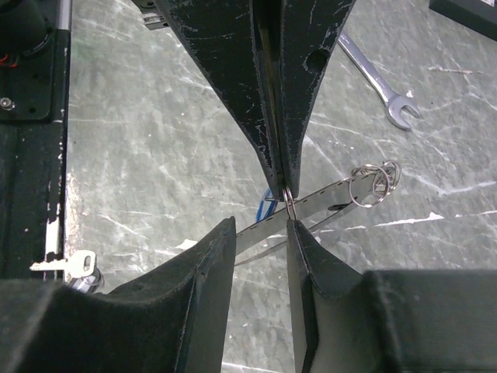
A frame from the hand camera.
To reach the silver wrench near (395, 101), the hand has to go right.
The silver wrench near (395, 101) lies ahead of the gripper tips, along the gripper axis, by 304 mm.
